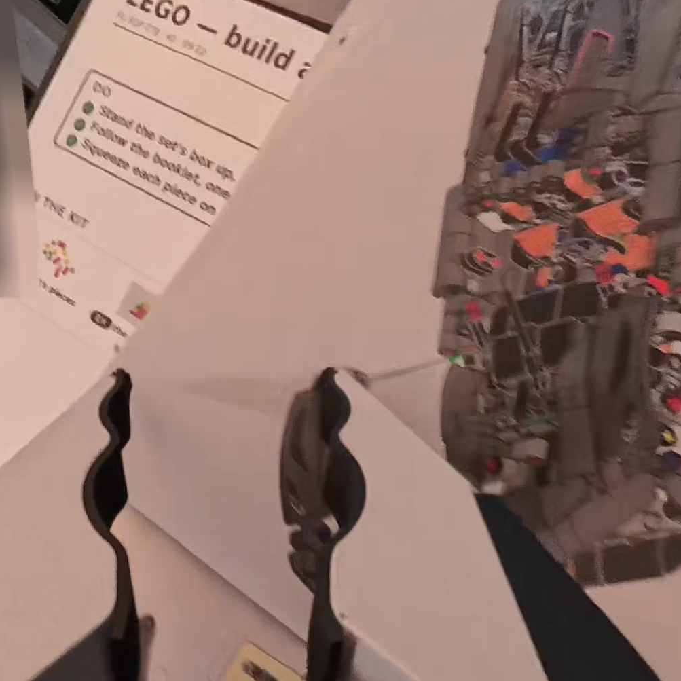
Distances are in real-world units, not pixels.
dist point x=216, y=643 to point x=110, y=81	20cm
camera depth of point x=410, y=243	17cm
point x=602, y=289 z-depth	17cm
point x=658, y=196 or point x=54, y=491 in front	point x=54, y=491
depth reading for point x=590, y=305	17cm
